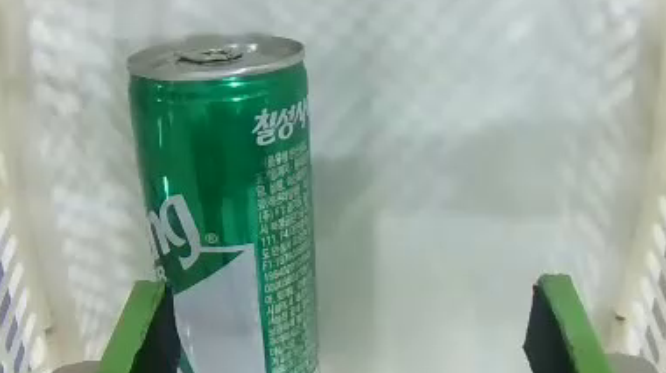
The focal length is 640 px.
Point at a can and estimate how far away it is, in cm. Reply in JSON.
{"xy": [219, 102], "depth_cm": 15.6}
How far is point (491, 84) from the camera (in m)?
0.207
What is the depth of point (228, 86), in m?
0.155
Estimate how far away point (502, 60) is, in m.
0.204
